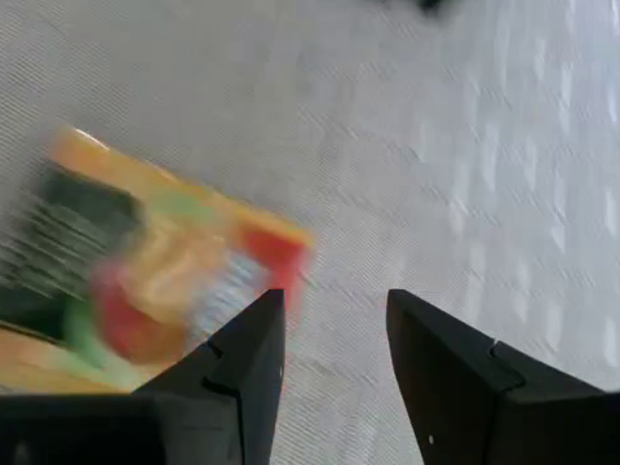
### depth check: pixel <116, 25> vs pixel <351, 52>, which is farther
Pixel <351, 52>

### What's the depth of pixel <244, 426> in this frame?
Approx. 2.4 inches

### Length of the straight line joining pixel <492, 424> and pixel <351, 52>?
Approx. 5.9 inches

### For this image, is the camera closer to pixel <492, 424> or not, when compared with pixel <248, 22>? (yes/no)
Yes

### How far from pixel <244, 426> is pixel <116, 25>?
Approx. 5.5 inches

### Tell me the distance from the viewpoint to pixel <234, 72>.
Approx. 5.9 inches

